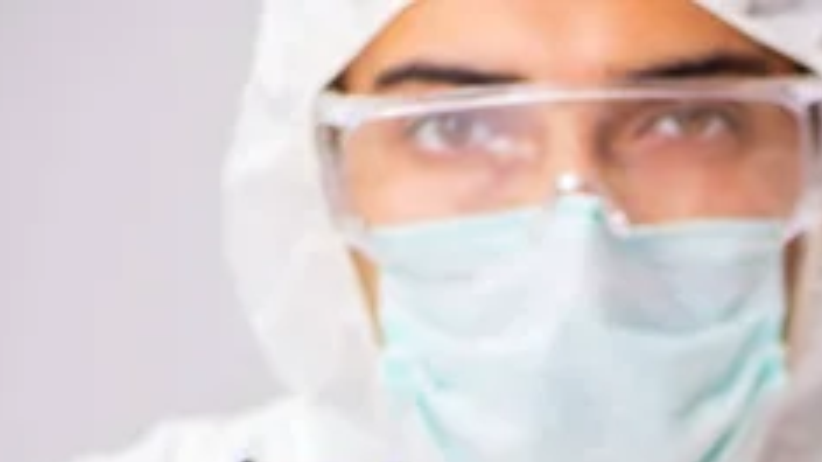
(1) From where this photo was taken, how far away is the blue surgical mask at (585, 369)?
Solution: roughly 1.29m
